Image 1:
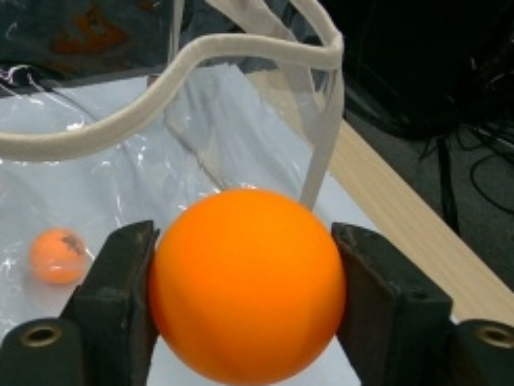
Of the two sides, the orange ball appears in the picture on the left.
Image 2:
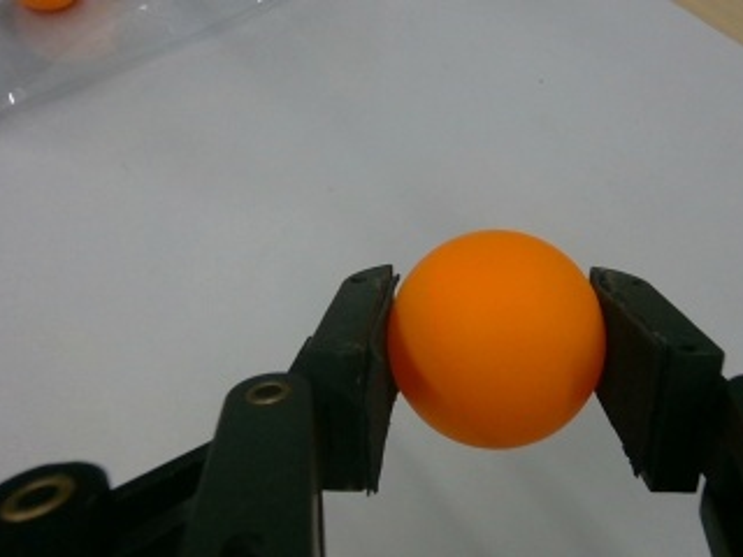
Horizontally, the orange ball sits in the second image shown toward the right.
